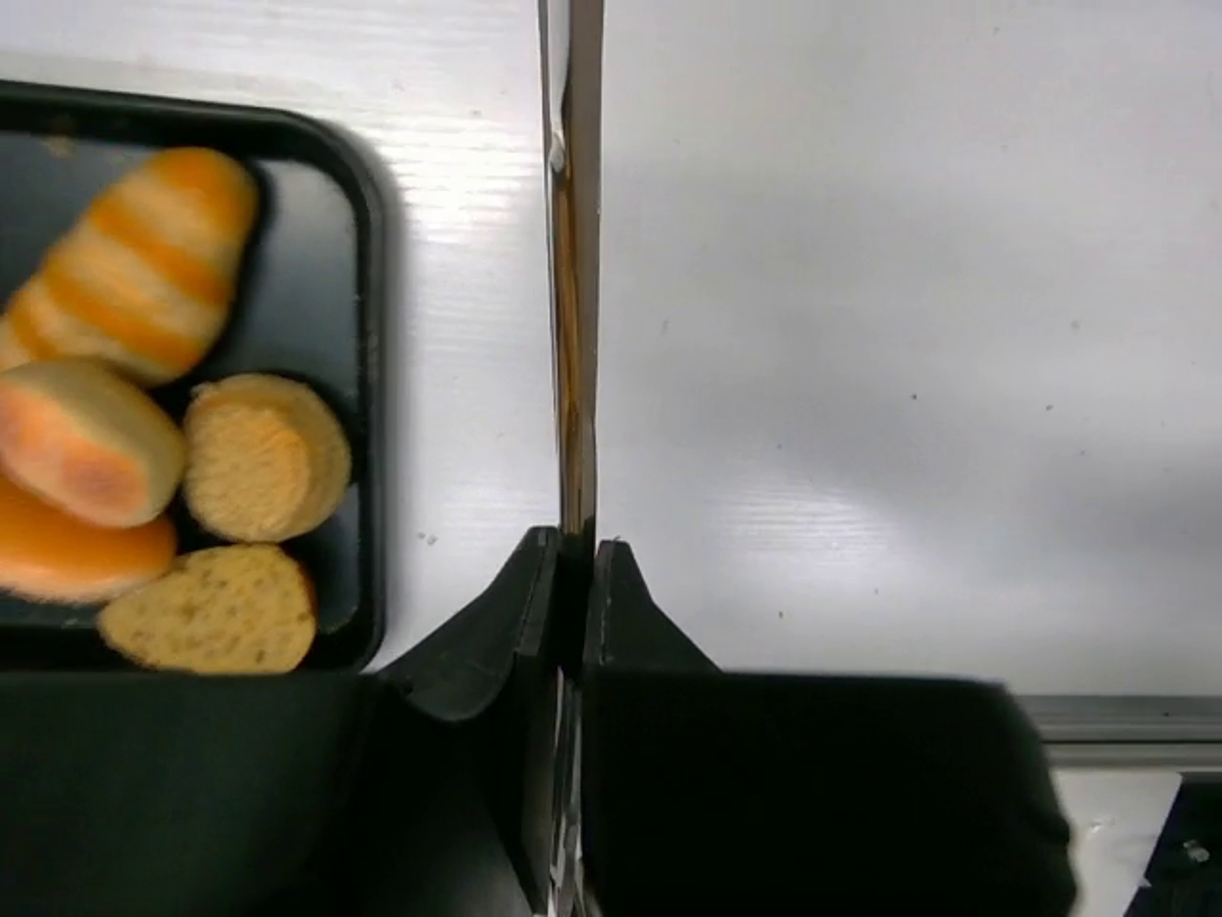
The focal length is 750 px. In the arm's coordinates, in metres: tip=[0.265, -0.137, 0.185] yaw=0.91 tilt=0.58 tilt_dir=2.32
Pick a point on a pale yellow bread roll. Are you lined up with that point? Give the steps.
Pale yellow bread roll: at (86, 440)
Going straight down, the gripper lands at: (555, 376)
Gap right in the picture ≈ -0.156 m
Gap up in the picture ≈ -0.006 m
Picture right, in the arm's axes = (cos(yaw), sin(yaw)) = (cos(0.91), sin(0.91)) = (0.614, 0.790)
Picture up, in the arm's axes = (-sin(yaw), cos(yaw)) = (-0.790, 0.614)
Move = gap right · picture right + gap up · picture up = -0.156 · (0.614, 0.790) + (-0.006) · (-0.790, 0.614) = (-0.091, -0.127) m
Goal = tip + move = (0.265, -0.137) + (-0.091, -0.127) = (0.174, -0.264) m
Length of the move = √((-0.091)² + (-0.127)²) = 0.156 m
Lined up (within 0.02 m)? 0.156 ≥ 0.02, so no
